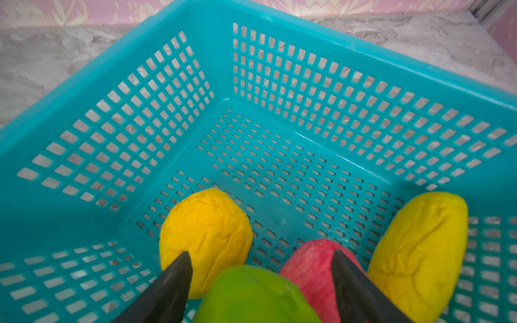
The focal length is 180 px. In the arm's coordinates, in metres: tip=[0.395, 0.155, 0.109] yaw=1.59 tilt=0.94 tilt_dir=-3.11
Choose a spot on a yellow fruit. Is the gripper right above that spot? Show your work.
Yellow fruit: at (415, 265)
Going straight down, the gripper lands at: (260, 259)
Error right in the picture ≈ 0.116 m
Error up in the picture ≈ -0.004 m
Picture right, in the arm's axes = (cos(yaw), sin(yaw)) = (cos(1.59), sin(1.59)) = (-0.019, 1.000)
Picture up, in the arm's axes = (-sin(yaw), cos(yaw)) = (-1.000, -0.019)
Move = error right · picture right + error up · picture up = 0.116 · (-0.019, 1.000) + (-0.004) · (-1.000, -0.019) = (0.002, 0.116) m
Target = tip + move = (0.395, 0.155) + (0.002, 0.116) = (0.397, 0.271) m
Distance to move = √(0.002² + 0.116²) = 0.116 m
Lined up (within 0.02 m)? 0.116 ≥ 0.02, so no
